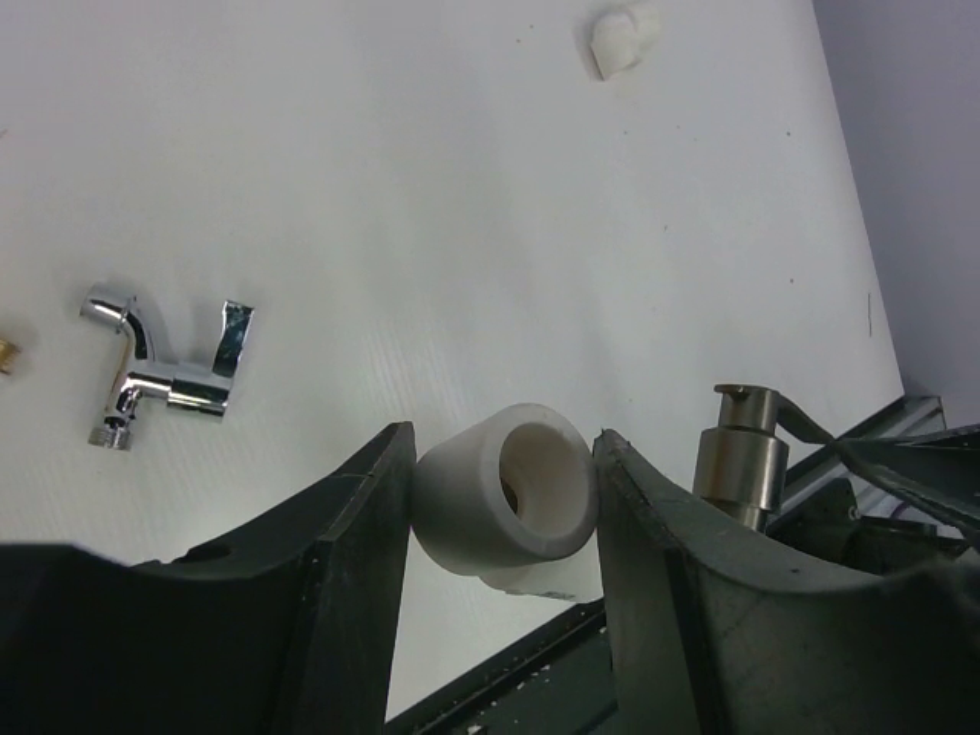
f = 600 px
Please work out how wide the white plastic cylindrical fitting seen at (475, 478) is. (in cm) 4.1 cm
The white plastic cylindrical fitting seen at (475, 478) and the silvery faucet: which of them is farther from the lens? the silvery faucet
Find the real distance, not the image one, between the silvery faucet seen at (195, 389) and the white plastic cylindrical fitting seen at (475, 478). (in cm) 24.6 cm
